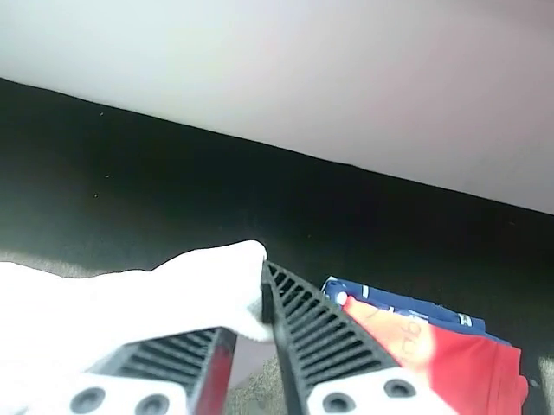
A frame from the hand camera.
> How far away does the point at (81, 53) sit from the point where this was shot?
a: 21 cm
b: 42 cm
b
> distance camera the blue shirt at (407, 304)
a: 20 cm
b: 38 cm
b
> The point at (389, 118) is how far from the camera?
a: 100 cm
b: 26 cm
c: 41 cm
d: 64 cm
c
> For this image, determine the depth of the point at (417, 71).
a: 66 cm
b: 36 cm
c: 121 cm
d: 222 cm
b
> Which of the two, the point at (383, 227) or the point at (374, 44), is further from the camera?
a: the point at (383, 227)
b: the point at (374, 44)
a
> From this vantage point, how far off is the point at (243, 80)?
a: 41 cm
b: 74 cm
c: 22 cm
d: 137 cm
a
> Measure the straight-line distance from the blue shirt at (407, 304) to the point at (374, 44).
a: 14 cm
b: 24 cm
b
